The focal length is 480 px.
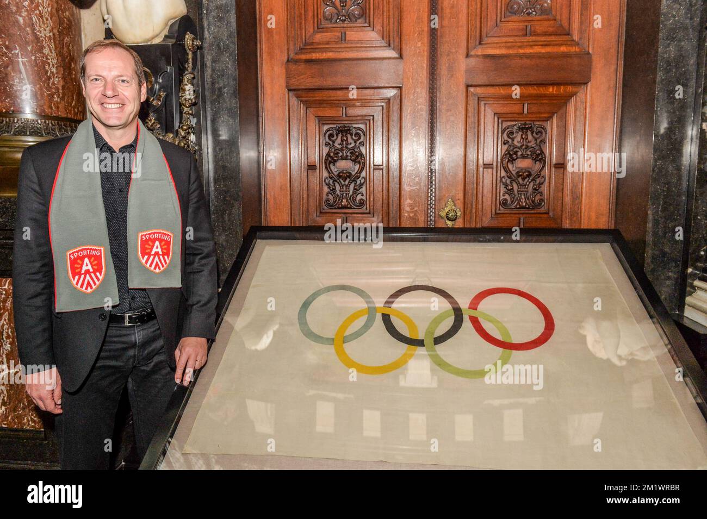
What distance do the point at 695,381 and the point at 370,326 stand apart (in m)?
0.98

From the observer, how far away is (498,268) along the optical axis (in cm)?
181

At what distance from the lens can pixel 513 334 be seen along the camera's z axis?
1.61 m

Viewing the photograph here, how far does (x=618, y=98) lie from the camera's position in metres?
2.48

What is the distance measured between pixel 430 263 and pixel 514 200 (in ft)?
3.36

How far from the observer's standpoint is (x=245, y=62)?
2.53 meters

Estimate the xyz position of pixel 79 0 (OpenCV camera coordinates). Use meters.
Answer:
(-1.35, -1.28, 2.36)

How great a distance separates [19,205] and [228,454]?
38.0 inches

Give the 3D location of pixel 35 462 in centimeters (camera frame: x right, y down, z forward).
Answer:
(-148, 94, 222)

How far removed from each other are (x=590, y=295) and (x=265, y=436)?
1210 mm

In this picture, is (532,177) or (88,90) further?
(532,177)

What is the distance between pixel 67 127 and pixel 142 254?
1.22m

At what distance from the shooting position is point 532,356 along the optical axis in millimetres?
1535

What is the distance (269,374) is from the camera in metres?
1.54

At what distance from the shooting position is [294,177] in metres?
2.73

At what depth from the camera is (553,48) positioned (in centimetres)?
249

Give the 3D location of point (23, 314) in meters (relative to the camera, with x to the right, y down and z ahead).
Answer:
(-1.00, 0.17, 1.45)

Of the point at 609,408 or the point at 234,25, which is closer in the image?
the point at 609,408

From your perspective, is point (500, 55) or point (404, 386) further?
point (500, 55)

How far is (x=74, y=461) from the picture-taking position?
5.02 feet

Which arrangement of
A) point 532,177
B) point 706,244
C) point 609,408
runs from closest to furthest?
point 609,408, point 706,244, point 532,177

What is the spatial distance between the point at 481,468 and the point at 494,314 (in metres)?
0.57

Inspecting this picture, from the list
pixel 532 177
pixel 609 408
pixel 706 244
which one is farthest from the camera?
pixel 532 177
